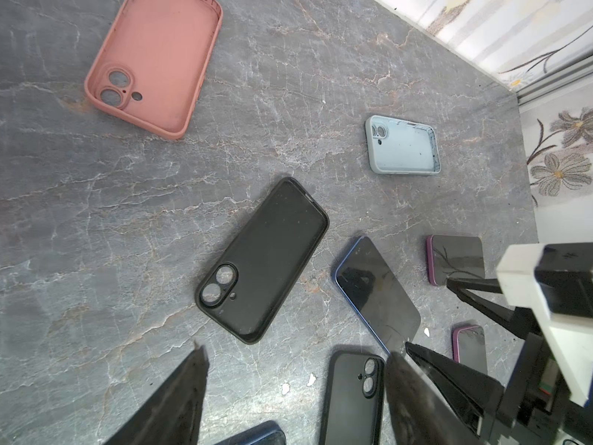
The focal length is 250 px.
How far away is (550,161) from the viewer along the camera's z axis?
62.8 cm

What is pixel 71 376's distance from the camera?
17.3 centimetres

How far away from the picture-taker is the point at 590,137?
0.568 metres

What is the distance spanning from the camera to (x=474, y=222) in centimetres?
44.6

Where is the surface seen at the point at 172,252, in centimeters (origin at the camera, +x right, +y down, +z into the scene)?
(-10.6, 2.4, 21.2)

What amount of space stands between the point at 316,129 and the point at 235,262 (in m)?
0.178

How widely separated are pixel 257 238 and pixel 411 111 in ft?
1.070

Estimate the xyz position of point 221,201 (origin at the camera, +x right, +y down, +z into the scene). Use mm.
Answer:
(-72, -19, 237)

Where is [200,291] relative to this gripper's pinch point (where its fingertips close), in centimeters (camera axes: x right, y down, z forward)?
(-8.2, 0.6, 12.0)

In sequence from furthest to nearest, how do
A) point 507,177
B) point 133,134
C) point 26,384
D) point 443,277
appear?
point 507,177
point 443,277
point 133,134
point 26,384

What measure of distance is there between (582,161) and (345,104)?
65.2 centimetres

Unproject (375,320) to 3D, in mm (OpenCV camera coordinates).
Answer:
(98, 113, 308)

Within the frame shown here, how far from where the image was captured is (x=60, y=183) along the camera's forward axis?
183mm

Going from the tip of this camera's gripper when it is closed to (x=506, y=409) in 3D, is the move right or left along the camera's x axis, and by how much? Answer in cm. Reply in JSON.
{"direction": "right", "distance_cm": 13.9}

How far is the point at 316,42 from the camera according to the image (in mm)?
320

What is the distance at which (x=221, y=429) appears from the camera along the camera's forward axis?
0.698 ft

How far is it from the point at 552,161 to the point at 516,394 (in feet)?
2.362

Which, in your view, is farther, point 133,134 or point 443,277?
point 443,277

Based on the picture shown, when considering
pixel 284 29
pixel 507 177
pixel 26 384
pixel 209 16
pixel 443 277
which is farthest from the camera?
pixel 507 177

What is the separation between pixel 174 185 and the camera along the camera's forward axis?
0.219 m

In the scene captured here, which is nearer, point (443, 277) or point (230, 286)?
point (230, 286)

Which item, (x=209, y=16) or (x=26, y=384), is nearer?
(x=26, y=384)

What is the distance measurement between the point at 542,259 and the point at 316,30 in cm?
33.3

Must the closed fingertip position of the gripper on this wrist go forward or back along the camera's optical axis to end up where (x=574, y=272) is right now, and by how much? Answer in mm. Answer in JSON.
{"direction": "forward", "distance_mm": 38}

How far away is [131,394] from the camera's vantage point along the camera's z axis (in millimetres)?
187

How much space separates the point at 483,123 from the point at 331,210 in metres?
0.446

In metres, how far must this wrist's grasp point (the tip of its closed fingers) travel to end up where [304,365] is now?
0.184
